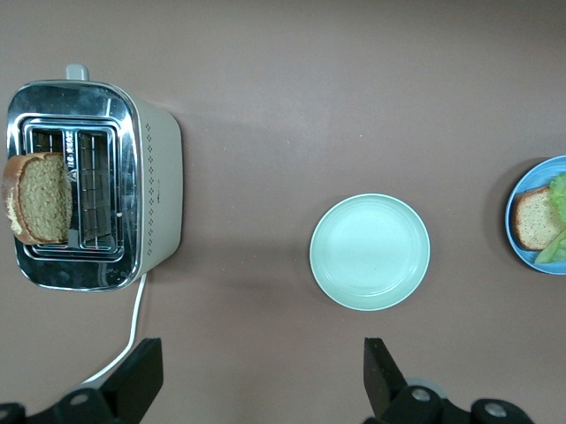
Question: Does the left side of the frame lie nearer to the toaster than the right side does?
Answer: Yes

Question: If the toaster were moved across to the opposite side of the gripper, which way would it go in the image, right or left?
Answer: Right

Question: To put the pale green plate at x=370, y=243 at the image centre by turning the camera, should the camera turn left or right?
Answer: Right

